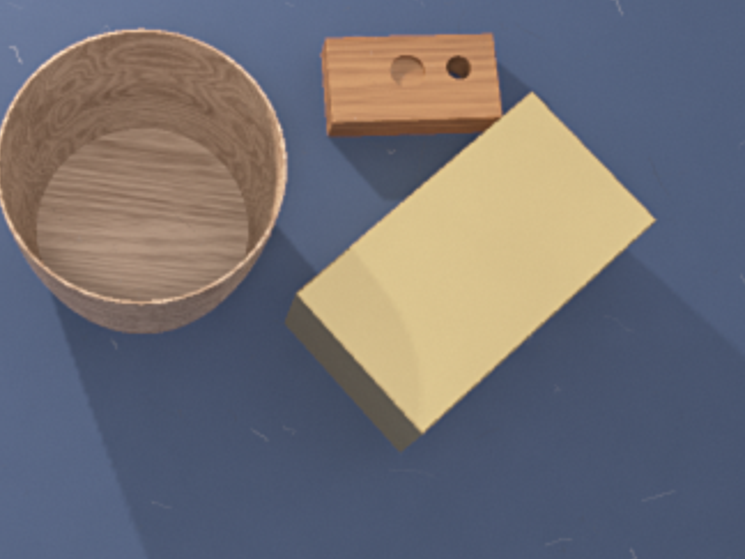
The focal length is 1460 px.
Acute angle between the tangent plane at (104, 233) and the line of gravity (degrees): 90
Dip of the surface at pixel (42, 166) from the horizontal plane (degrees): 81
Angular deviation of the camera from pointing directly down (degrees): 17
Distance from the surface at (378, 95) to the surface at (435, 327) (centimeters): 12.5
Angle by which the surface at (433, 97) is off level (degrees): 1
